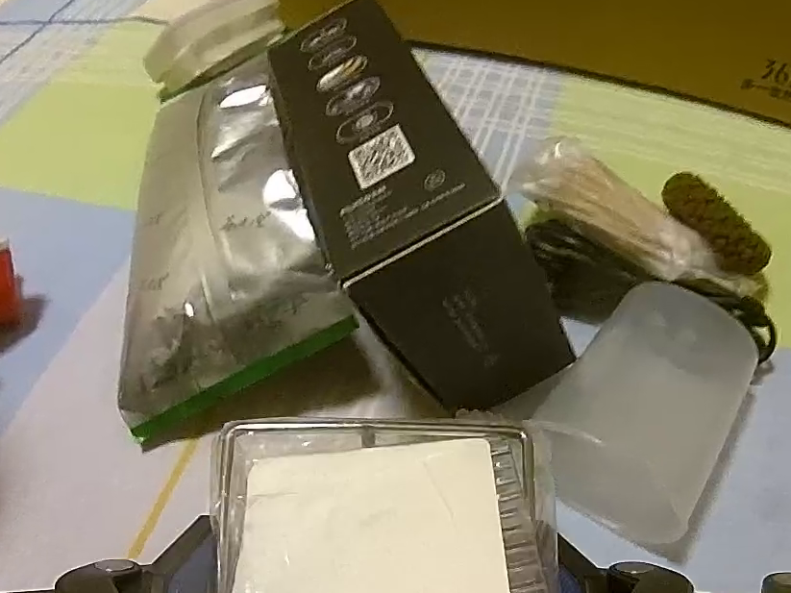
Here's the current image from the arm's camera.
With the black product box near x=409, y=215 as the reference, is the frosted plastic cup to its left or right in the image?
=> right
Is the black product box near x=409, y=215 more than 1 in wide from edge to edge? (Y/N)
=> Y
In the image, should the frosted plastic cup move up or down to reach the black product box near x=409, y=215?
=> up
